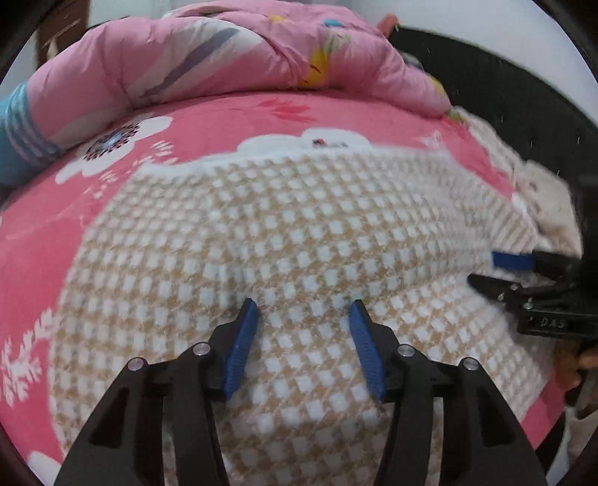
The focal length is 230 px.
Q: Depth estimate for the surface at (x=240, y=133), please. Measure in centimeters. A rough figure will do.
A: approx. 30 cm
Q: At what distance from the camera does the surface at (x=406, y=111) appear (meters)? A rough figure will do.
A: approx. 0.51 m
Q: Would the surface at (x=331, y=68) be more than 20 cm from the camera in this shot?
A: yes
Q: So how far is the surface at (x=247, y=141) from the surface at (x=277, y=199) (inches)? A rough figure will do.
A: approx. 8 in
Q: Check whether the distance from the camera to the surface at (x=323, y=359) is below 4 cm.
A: no
